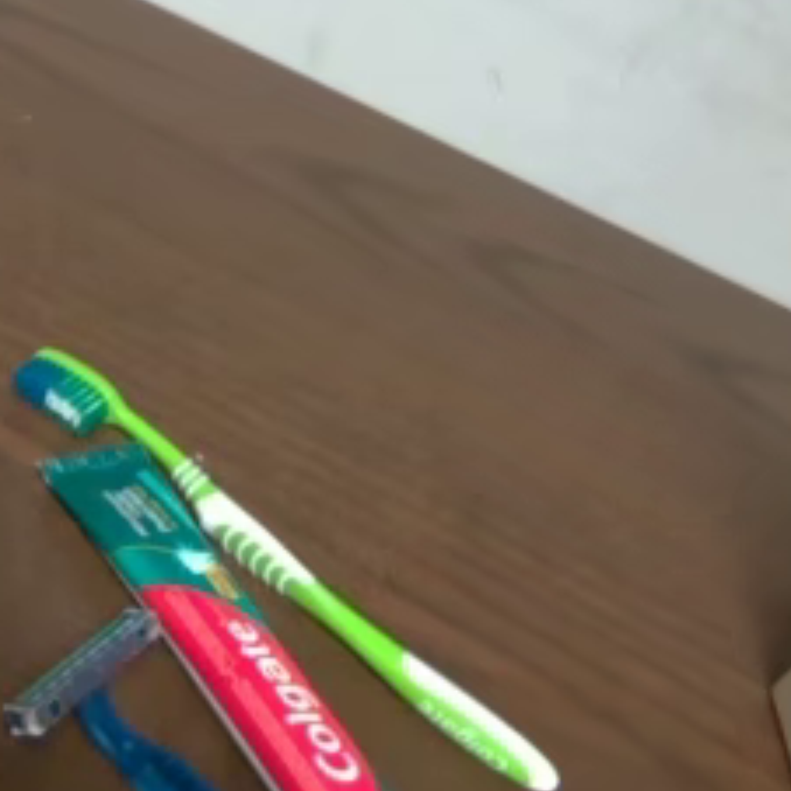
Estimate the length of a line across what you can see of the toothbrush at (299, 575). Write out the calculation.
Real size ≈ 18.4 cm
Edges: (30, 360), (558, 782)
Size in pixels = √((558 − 30)² + (782 − 360)²) = 676 px
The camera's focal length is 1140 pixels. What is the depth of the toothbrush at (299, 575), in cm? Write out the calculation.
Depth = focal length × real size / size in pixels = 1140 × 18.4 / 676 = 31.0 cm
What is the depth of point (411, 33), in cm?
57.4
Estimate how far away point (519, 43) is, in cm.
56.4
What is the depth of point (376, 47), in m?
0.582
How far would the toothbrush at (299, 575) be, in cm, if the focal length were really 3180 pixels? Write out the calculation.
Depth = focal length × real size / size in pixels = 3180 × 18.4 / 676 = 86.6 cm
